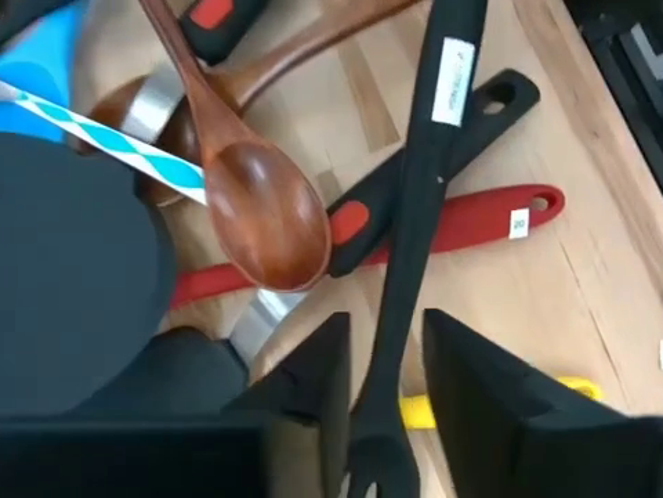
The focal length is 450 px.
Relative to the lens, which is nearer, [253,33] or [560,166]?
[560,166]

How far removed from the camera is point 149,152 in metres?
0.193

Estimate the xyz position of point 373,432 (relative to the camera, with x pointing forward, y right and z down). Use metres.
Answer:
(0.176, 0.017, 0.073)

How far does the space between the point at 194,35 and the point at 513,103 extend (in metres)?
0.141

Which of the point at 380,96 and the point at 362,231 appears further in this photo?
the point at 380,96

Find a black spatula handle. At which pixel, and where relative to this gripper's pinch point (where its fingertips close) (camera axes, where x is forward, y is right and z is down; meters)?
(412, 235), offset (0.055, 0.015, -0.025)

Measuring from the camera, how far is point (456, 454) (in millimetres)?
81

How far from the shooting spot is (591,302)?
0.195 metres

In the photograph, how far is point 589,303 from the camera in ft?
0.640

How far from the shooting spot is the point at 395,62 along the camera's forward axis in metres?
0.216

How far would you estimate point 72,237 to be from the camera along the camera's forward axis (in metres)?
0.184

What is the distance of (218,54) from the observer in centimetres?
20.0

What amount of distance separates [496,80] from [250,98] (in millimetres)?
108

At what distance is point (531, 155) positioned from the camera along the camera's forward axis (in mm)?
205

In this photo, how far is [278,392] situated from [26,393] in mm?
122

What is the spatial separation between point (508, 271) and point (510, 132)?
66mm

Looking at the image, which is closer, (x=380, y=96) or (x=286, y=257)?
(x=286, y=257)

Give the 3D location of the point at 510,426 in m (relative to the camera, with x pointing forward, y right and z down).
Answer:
(0.060, 0.025, 0.024)
